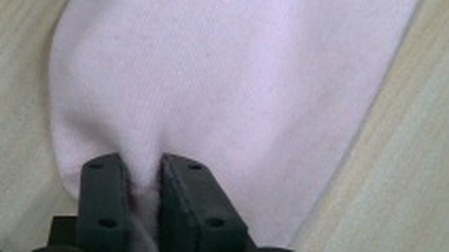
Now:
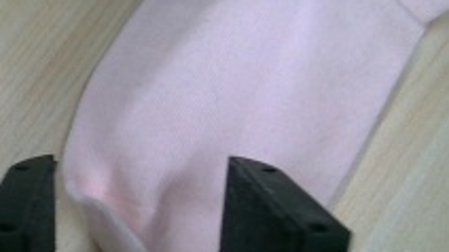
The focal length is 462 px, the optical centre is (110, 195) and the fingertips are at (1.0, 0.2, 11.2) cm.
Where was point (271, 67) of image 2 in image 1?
[264, 15]
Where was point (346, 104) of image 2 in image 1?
[351, 52]
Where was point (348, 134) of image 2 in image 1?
[355, 87]
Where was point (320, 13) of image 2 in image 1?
out of view
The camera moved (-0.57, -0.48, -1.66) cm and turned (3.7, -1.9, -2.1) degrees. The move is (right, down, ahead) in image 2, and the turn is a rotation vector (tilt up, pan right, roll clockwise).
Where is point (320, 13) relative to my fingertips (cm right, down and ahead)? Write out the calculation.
Match in image 1: out of view, so can't triangulate
Depth by eye ≈ 14.4 cm
Right of the camera = (x - centre x) × depth / focal length = (320 - 110) × 14.4 / 462 = 6.5 cm
Down from the camera = (y - centre y) × depth / focal length = (13 - 195) × 14.4 / 462 = -5.7 cm
From the fingertips = (right, down, depth) - fingertips = (6.5, -5.7, 14.4) - (1.0, 0.2, 11.2) = (5.5, -5.9, 3.2) cm
Is that point where the fingertips would close? no
